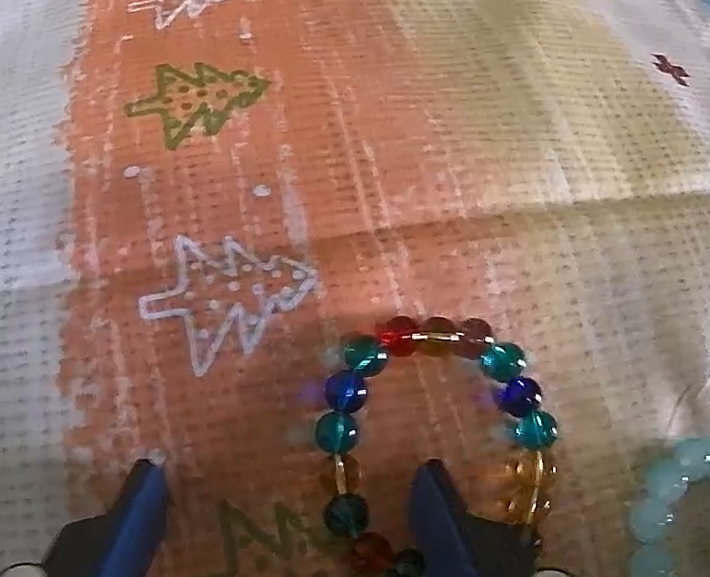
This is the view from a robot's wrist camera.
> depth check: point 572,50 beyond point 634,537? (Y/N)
Y
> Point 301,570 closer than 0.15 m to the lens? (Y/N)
Y
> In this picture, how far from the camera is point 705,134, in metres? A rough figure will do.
0.18 m
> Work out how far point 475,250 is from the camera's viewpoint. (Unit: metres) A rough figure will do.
0.15 m
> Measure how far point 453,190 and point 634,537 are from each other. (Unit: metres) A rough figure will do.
0.10 m
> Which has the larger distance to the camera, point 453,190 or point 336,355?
Point 453,190
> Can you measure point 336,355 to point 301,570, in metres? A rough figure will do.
0.05 m
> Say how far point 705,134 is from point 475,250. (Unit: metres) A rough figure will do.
0.12 m
